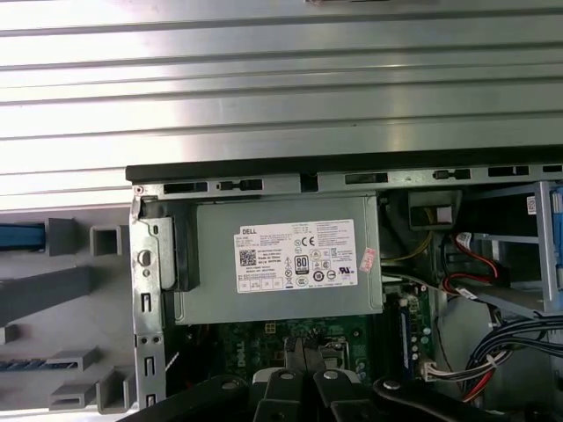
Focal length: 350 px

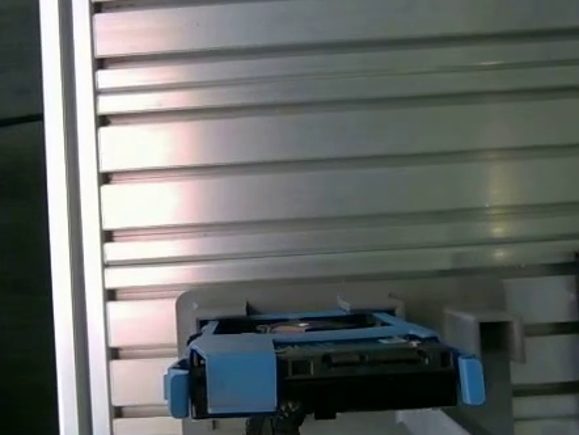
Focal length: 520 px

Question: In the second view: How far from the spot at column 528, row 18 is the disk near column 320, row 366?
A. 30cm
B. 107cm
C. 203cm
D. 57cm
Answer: A

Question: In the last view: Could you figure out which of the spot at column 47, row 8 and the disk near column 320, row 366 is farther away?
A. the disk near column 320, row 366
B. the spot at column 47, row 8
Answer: B

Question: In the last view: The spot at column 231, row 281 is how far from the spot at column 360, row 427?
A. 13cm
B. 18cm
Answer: A

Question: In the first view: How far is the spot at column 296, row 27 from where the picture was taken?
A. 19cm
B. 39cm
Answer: B

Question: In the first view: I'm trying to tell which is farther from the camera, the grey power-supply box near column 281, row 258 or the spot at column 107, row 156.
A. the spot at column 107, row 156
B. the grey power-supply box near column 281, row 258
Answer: A

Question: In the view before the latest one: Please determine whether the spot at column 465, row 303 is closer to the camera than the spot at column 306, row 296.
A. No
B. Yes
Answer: A

